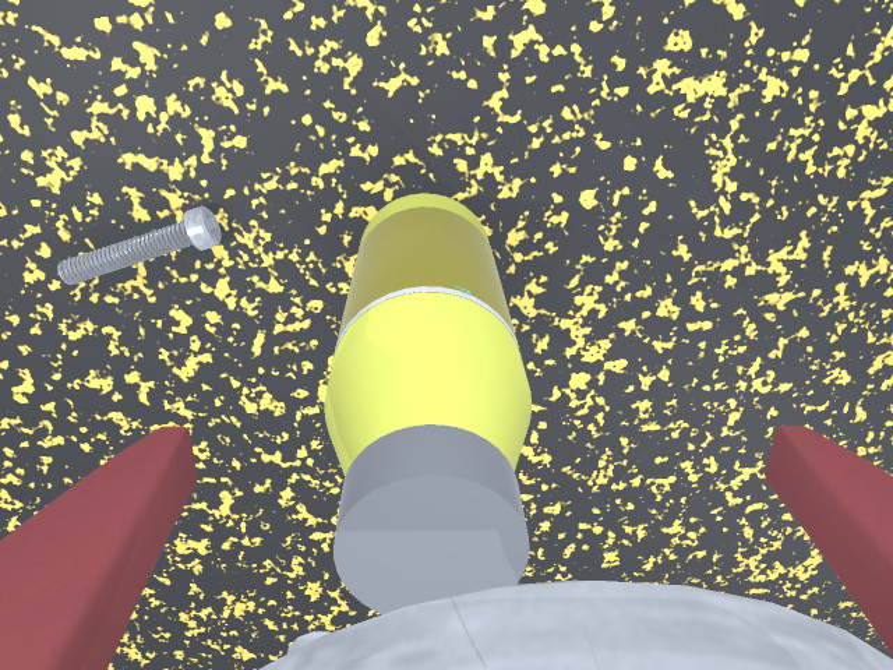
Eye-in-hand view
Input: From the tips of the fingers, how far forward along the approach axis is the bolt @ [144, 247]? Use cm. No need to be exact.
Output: 11cm.
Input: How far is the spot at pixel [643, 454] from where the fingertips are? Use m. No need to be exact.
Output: 0.17m.
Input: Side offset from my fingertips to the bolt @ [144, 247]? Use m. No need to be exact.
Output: Left 0.09m.
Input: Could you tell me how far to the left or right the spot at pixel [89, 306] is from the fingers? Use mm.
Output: Left 118mm.
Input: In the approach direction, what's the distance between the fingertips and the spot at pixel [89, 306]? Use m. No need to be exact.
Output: 0.12m.
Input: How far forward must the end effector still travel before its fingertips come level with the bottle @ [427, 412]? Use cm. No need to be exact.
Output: 1cm.
